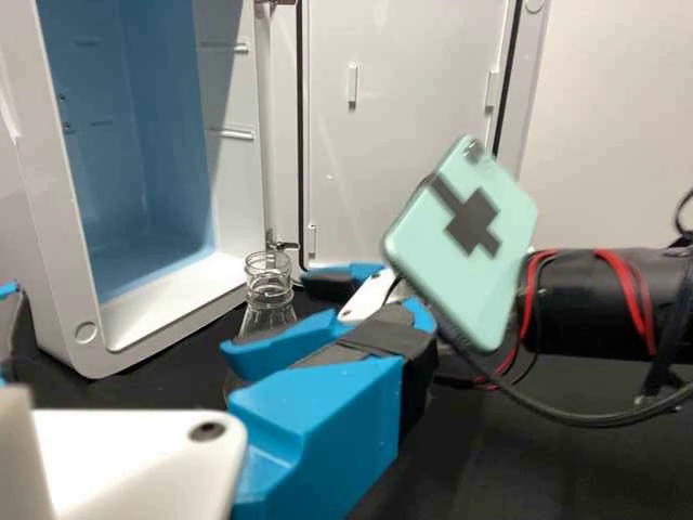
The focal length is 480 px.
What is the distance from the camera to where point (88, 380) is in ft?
1.420

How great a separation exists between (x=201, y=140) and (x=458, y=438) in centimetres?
41.9

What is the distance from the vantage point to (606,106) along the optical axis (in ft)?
2.044

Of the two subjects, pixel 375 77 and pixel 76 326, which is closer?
pixel 76 326

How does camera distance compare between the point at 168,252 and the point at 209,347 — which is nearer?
the point at 209,347

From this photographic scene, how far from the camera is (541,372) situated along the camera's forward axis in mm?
461

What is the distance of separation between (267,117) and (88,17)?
0.226 metres

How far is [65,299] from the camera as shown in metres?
0.385

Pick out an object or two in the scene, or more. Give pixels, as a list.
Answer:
- flask (266, 298)

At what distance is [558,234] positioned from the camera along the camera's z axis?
2.292 feet

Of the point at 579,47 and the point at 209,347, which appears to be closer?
the point at 209,347

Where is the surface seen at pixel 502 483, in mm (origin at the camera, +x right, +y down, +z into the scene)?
(111, 156, 344)

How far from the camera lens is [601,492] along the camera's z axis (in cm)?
33.9

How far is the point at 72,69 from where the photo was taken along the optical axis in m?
0.535

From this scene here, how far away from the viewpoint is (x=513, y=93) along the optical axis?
0.472 m

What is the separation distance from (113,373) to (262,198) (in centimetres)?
23.5

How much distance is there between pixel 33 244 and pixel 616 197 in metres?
0.673

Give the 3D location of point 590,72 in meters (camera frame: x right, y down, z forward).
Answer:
(0.313, -0.241, 0.624)
